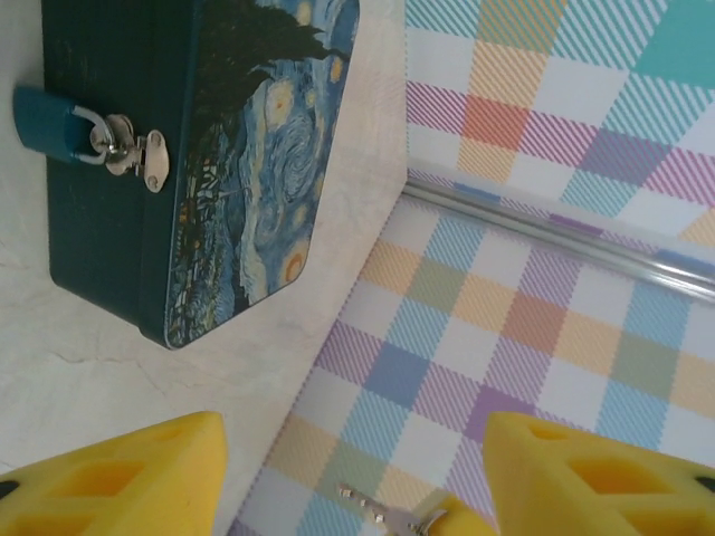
Question: Were the hasp at [151, 162] dragged directly toward the gripper, would it drift left or right in this view?
Answer: right

Question: Which way, left or right, should the robot turn its wrist to bring the padlock at [50, 123] to the middle of the picture?
Answer: left

Question: If someone said the camera shows the padlock at [50, 123] on the gripper's left, would you agree or disagree?
Answer: agree

